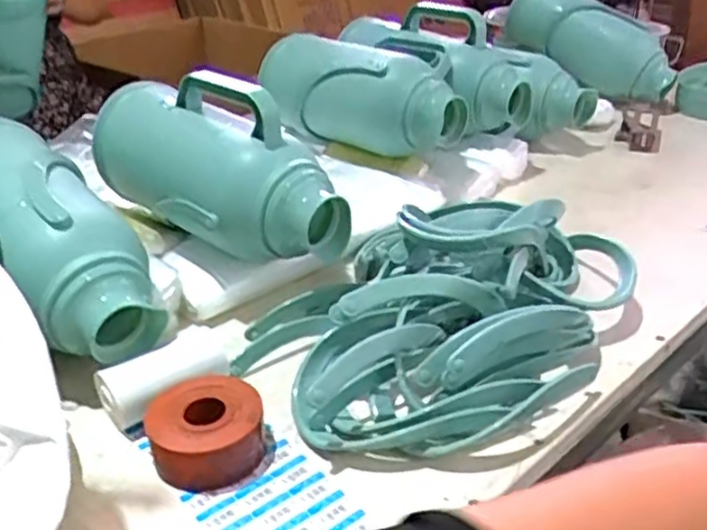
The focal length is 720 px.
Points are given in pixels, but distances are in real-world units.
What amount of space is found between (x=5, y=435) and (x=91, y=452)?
9.65 inches

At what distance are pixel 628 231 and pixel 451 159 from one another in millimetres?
351

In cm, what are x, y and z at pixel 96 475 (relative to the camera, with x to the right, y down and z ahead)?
(-22.3, 18.3, 62.6)

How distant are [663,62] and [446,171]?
1.483 ft

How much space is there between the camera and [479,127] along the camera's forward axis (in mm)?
1195

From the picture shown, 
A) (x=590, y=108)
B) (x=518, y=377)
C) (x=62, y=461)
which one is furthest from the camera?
(x=590, y=108)

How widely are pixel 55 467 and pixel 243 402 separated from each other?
24.1 centimetres

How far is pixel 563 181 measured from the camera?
1167 mm

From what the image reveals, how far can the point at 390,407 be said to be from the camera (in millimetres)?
664

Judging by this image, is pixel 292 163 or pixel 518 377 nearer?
pixel 518 377

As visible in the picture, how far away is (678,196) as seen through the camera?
121.2cm

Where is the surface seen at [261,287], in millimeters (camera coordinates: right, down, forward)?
(-105, 26, 828)

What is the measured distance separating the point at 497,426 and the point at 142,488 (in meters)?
0.31

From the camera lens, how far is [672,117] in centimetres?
131.7

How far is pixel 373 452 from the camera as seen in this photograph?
62.5 centimetres

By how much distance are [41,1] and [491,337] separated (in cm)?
93.7

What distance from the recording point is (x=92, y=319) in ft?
2.20

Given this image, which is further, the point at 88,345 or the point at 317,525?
the point at 88,345

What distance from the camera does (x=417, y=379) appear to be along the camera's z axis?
0.64 m

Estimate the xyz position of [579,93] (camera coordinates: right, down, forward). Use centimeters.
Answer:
(36.8, -28.0, 117.7)

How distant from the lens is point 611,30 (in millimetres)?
1221

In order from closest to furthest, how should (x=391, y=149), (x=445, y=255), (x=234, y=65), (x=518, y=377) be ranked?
1. (x=518, y=377)
2. (x=445, y=255)
3. (x=391, y=149)
4. (x=234, y=65)

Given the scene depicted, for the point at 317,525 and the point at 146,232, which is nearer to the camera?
the point at 317,525
